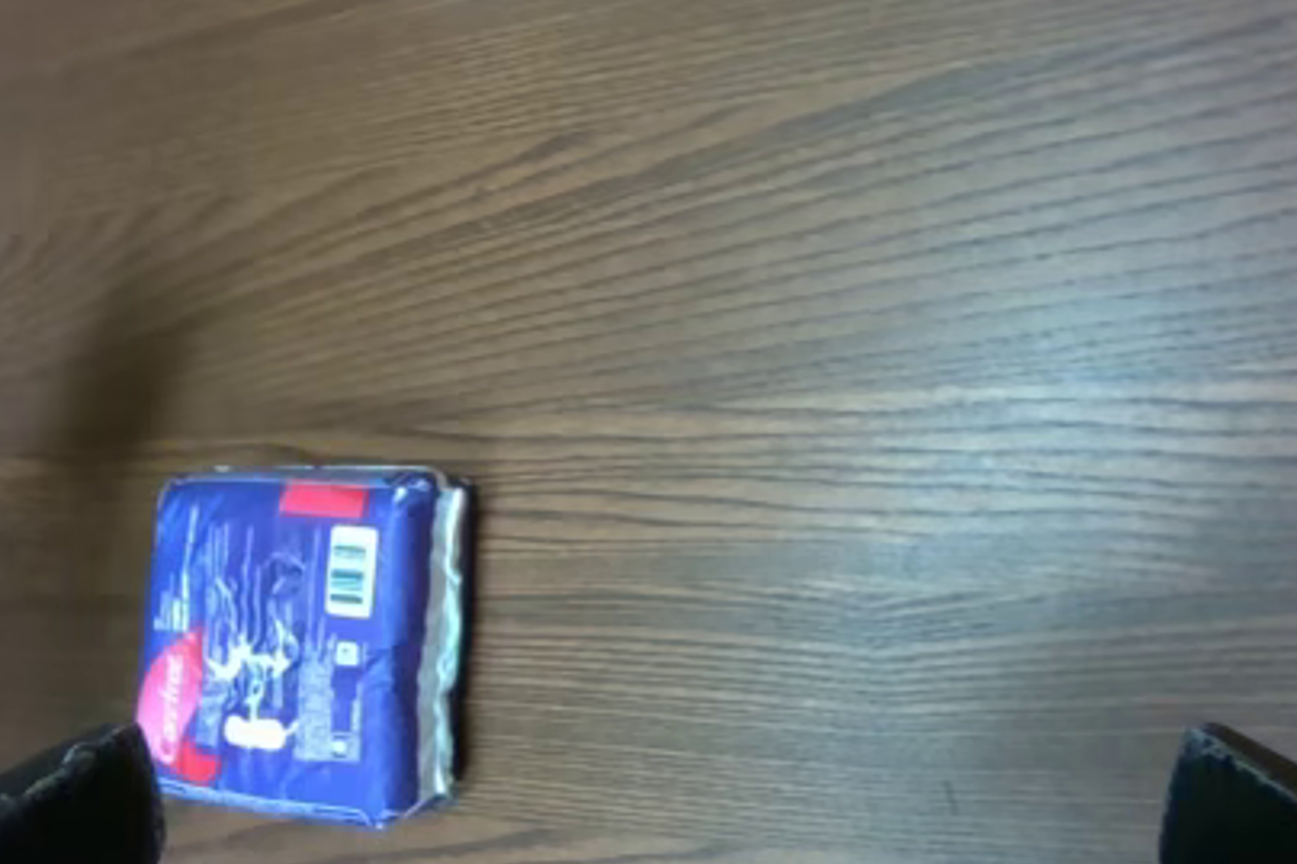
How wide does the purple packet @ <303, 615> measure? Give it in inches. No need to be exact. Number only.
5

